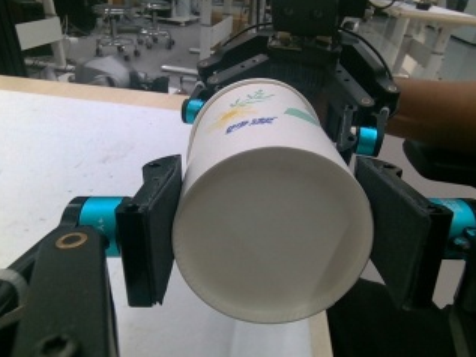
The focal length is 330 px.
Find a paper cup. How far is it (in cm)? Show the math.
Position in the image: (272, 227)
Edges: (176, 259), (339, 158)
Span in pixels = sqrt((339 - 176)**2 + (259 - 158)**2) = 192 px
Physical span ~ 5.0 cm
Depth = focal length * physical span / span in pixels = 330 * 5.0 / 192 = 8.6 cm
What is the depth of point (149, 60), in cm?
290.6
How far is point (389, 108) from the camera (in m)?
0.19
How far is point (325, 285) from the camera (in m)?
0.09
